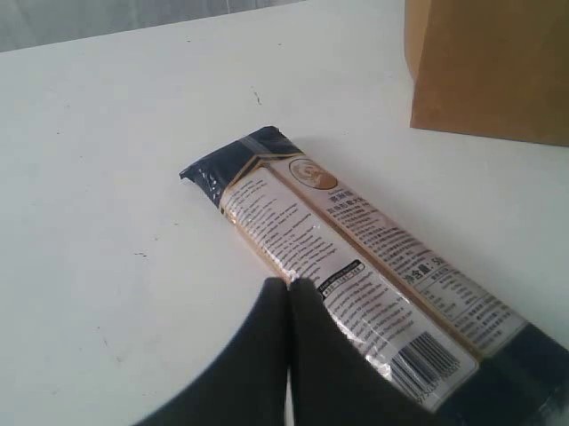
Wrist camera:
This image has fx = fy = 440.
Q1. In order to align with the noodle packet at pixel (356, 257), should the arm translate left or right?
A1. right

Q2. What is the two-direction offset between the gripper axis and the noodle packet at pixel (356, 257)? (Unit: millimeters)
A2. right by 42; down by 57

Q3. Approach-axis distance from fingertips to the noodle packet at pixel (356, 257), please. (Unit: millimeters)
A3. 132

